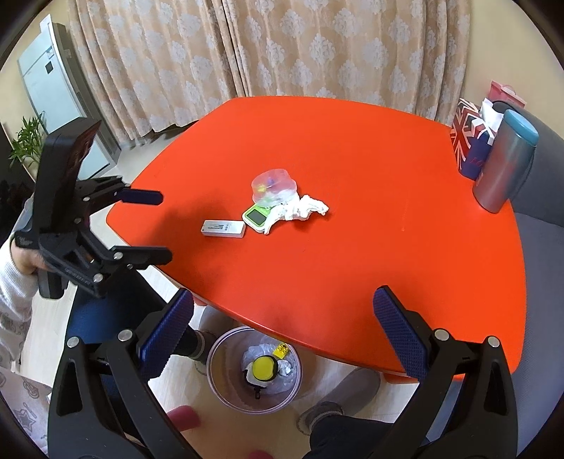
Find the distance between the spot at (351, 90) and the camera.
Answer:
1000mm
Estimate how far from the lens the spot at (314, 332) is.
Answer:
186mm
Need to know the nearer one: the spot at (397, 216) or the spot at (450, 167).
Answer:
the spot at (397, 216)
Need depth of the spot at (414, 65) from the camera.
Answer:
717mm
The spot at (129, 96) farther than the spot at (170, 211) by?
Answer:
832mm
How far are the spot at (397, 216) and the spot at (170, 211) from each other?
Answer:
329mm
